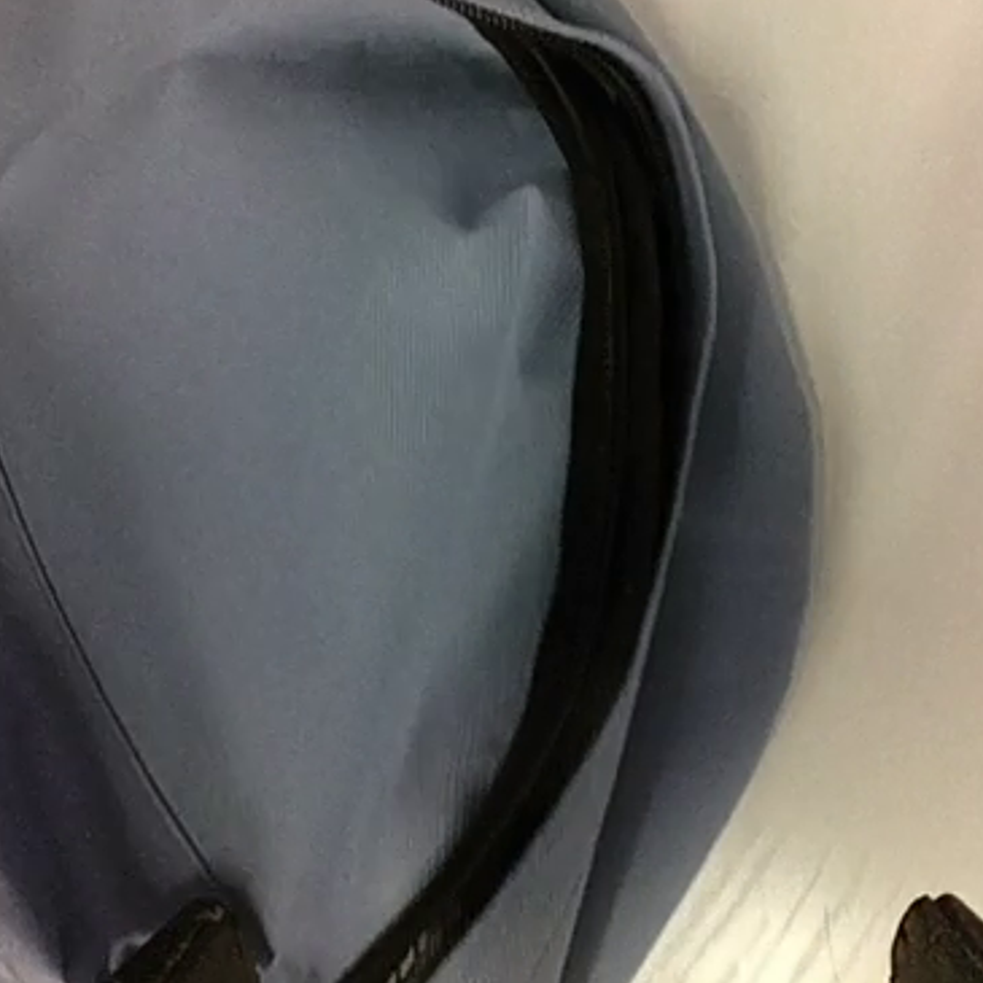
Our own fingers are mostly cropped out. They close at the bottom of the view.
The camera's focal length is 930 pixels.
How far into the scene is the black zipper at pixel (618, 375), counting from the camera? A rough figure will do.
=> Seen from the camera, the black zipper at pixel (618, 375) lies at a depth of 6 inches.
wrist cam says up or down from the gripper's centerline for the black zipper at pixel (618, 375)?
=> In the wrist camera image, pointing straight at the black zipper at pixel (618, 375) requires the gripper to move up.
